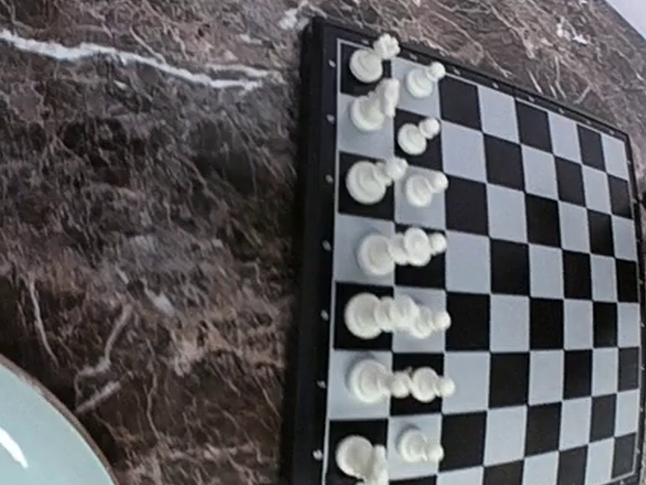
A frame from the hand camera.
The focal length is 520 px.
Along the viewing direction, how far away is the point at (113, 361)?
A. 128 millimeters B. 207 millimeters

B

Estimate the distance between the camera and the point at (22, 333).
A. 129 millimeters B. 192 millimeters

B

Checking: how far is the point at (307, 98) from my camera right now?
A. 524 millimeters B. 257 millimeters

B

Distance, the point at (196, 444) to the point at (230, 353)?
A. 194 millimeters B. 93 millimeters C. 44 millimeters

C

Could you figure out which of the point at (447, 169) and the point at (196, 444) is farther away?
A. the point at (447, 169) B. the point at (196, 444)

A

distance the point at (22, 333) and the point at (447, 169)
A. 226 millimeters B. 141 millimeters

A

